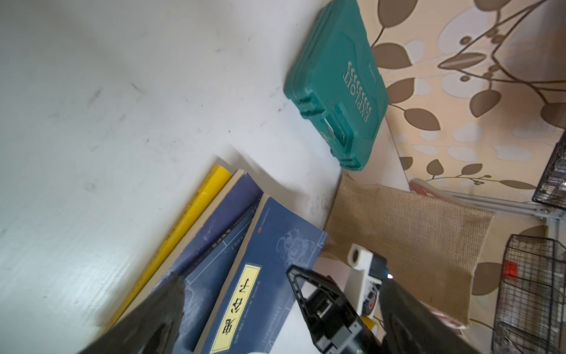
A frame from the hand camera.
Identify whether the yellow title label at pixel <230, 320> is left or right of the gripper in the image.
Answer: left
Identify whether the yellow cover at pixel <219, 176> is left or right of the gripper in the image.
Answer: left
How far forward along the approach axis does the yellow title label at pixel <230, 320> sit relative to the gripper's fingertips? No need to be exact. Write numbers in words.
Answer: seven centimetres
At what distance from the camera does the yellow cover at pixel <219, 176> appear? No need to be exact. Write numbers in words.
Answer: twenty-four centimetres
